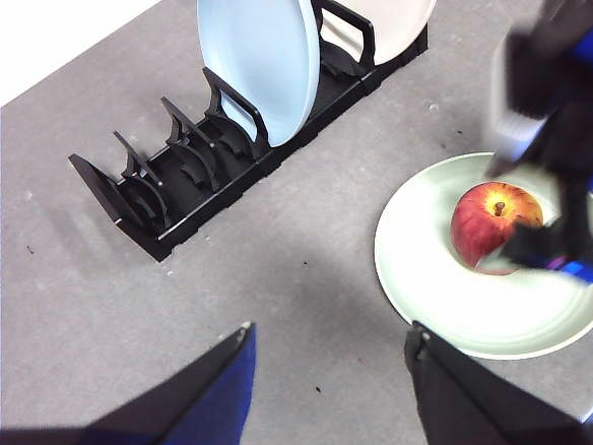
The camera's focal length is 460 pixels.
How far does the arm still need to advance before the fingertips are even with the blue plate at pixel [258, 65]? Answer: About 0.427 meters
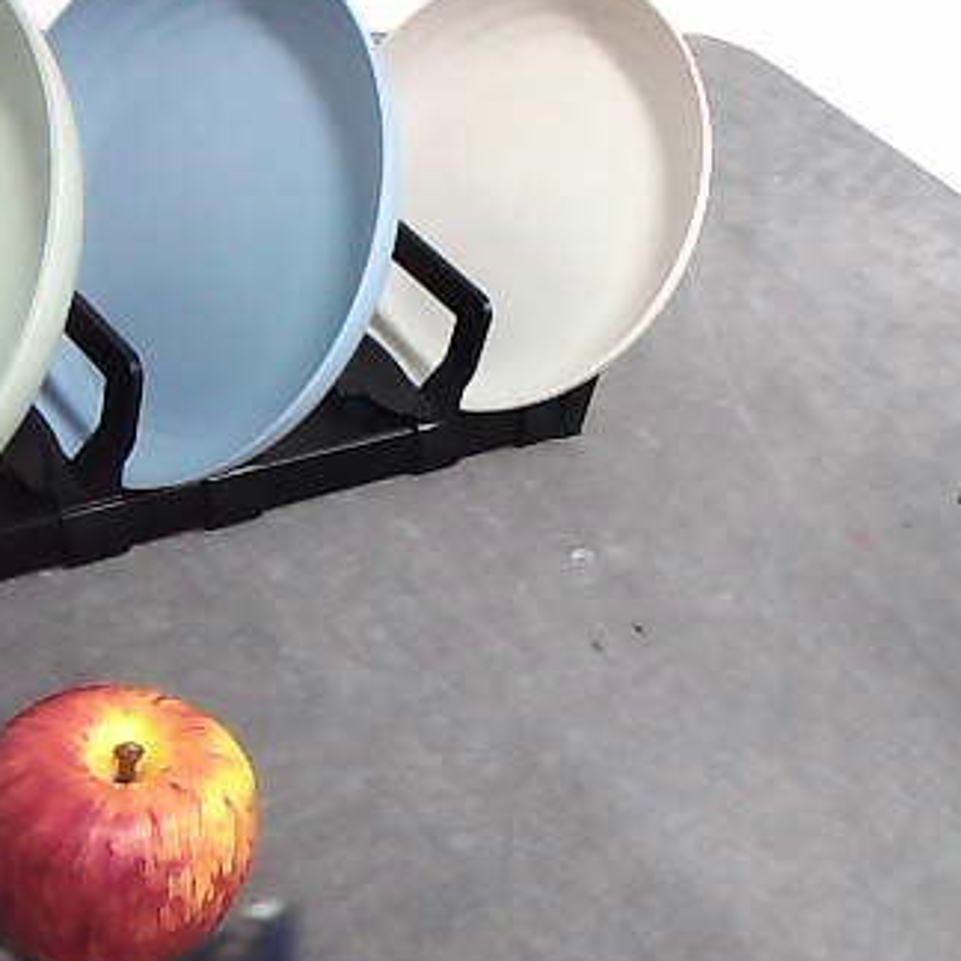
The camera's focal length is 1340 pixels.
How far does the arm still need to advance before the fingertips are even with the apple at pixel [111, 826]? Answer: About 0.197 meters
